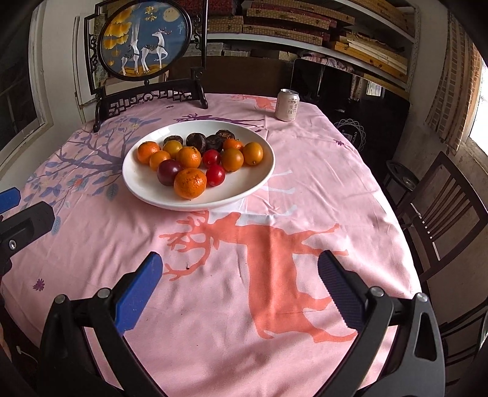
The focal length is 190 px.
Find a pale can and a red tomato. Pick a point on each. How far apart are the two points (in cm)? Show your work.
Pale can: at (287, 102), depth ≈ 46.2 cm
Red tomato: at (216, 174), depth ≈ 26.9 cm
Difference in the image plane ≈ 28.4 cm
Depth difference = 46.2 − 26.9 = 19.3 cm
Straight-line distance = √(difference in the image plane² + depth difference²) = √(28.4² + 19.3²) = 34.3 cm
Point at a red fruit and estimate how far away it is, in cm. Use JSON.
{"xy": [168, 168], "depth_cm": 25.2}
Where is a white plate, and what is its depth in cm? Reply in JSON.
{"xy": [239, 183], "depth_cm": 28.5}
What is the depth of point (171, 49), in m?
0.421
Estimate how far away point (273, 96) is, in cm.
109.1
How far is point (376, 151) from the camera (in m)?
1.126
